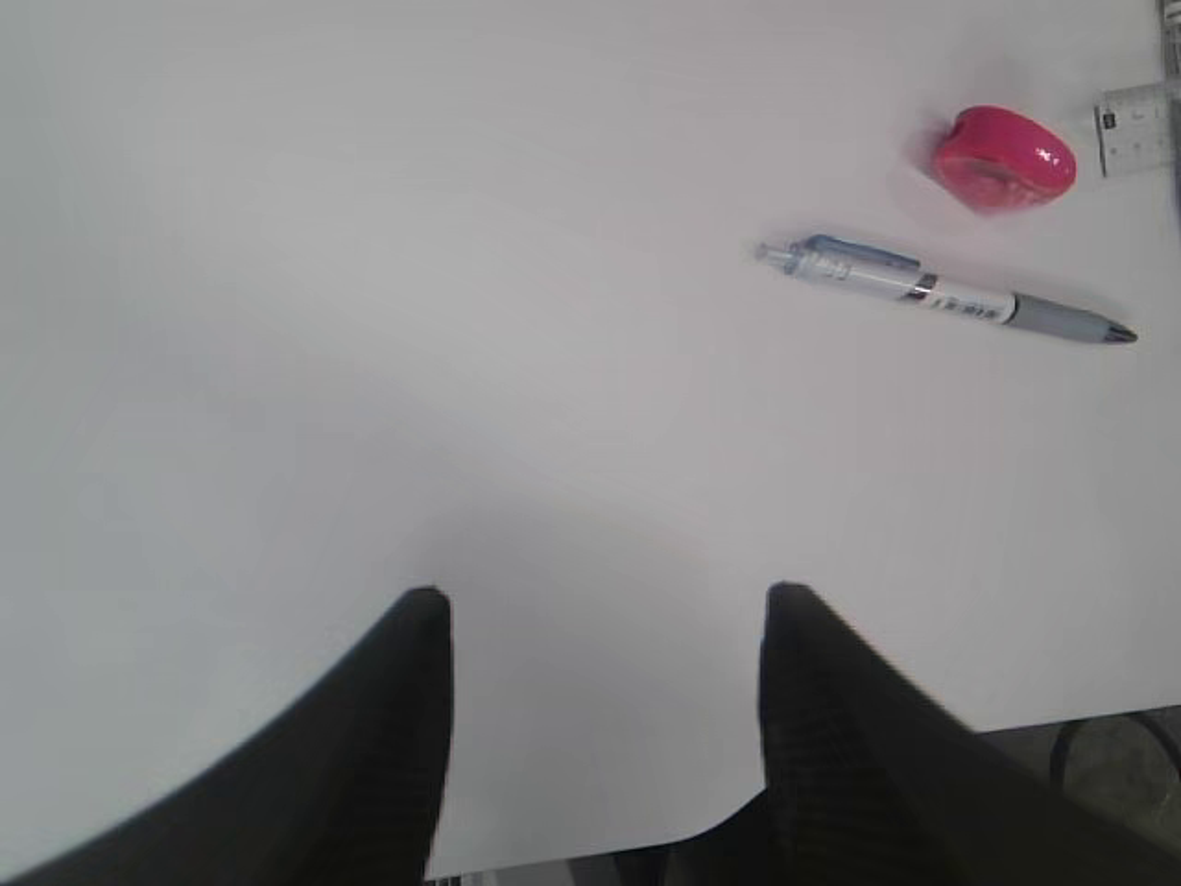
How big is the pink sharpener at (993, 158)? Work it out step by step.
Real size ≈ 4.0 cm
Edge pixels: (950, 131), (1055, 197)
Size in the image = √((1055 - 950)² + (197 - 131)²) = 124 px
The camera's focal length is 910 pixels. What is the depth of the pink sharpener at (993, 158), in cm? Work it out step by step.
Distance = focal length · real size / size in the image = 910 · 4.0 / 124 = 29.4 cm
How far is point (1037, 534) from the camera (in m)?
0.342
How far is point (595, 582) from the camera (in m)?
0.308
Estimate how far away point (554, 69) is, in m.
0.289
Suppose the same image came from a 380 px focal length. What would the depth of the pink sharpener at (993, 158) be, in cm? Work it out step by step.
Distance = focal length · real size / size in the image = 380 · 4.0 / 124 = 12.3 cm
